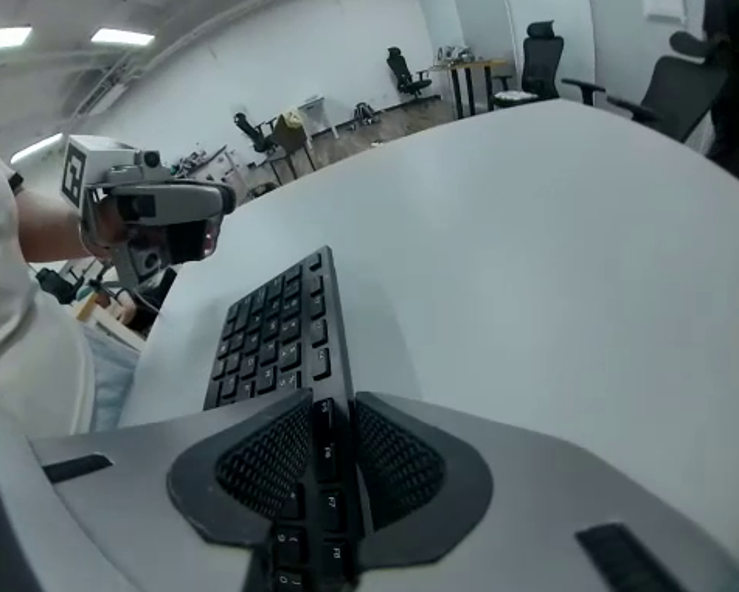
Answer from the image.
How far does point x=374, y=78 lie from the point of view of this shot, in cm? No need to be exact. approx. 344 cm
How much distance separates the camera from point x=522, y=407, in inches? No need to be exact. approx. 5 in
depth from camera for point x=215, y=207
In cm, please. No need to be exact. approx. 15 cm
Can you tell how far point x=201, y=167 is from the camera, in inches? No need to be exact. approx. 80 in
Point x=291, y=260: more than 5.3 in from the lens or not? yes
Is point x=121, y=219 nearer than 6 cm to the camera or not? no
